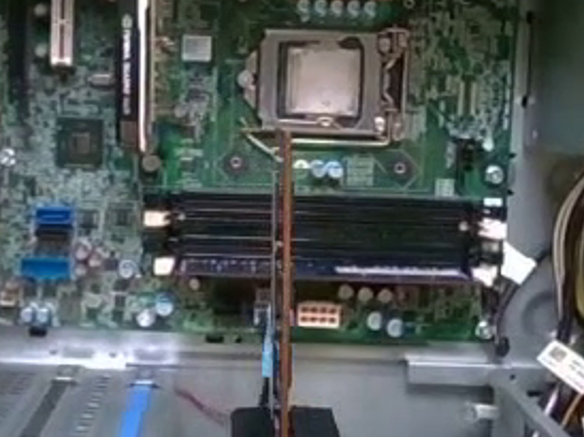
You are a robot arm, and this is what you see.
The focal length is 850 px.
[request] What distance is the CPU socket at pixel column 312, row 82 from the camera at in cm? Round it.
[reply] ~38cm
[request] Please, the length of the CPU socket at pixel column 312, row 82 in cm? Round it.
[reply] ~7cm
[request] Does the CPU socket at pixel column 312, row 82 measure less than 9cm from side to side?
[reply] Yes
